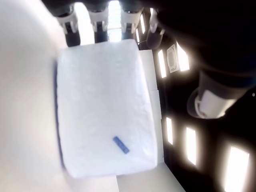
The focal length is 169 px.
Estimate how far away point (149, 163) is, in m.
0.11
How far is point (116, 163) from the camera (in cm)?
10.5
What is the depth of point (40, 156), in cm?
7.9
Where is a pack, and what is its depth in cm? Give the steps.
Pixel: (105, 108)
Endpoints: (57, 115), (150, 103)
Size in the image = sqrt((150 - 57)**2 + (115 - 103)**2) = 94 px
Real size ~ 6.5 cm
Distance from the camera = focal length * real size / size in the image = 169 * 6.5 / 94 = 11.7 cm
